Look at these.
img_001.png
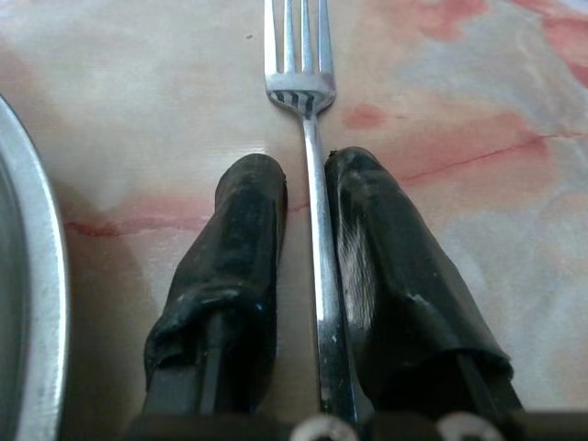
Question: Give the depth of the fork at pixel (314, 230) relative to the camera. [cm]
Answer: Maybe 9.7 cm.

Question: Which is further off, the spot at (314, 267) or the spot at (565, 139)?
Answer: I'd go with the spot at (565, 139).

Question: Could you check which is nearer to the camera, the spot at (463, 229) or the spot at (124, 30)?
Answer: The spot at (463, 229) is in front.

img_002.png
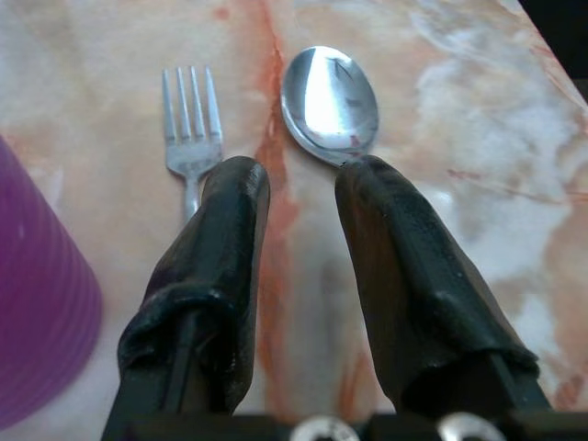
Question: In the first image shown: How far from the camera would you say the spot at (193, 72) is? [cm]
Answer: It's roughly 12.2 cm from the lens.

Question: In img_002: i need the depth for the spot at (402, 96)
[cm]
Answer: I'd say 18.7 cm.

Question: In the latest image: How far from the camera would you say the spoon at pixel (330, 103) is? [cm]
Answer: 15.3 cm or so.

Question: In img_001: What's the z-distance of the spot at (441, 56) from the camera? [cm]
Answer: That's 14.0 cm.

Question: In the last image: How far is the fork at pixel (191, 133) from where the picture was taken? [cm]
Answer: Its depth is about 16.3 cm.

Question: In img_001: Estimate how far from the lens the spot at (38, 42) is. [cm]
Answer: It's roughly 12.2 cm from the lens.

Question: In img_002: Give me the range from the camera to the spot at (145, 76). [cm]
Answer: Depth: 18.9 cm.

